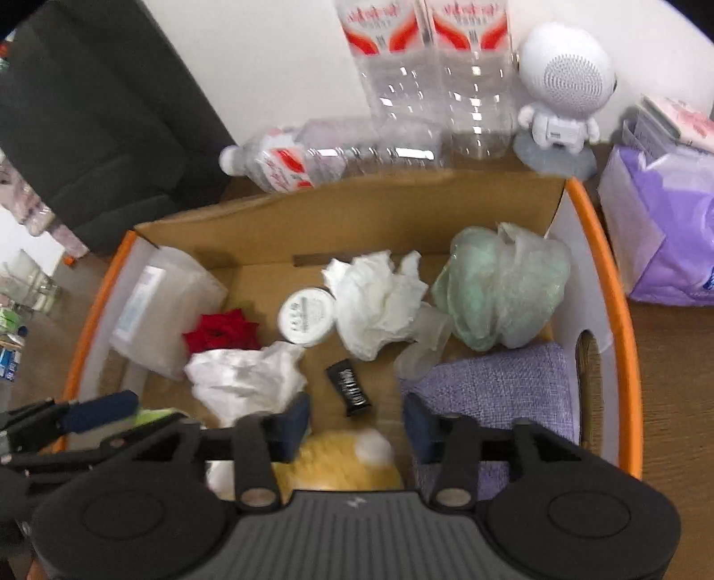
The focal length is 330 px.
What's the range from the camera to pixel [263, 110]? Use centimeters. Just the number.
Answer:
29.2
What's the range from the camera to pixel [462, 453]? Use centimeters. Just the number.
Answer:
7.2
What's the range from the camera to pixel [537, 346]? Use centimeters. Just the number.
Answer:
15.6
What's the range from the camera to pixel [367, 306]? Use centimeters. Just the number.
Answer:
18.0
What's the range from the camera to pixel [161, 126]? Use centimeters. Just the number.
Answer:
22.9
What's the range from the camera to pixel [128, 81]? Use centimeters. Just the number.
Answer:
17.7
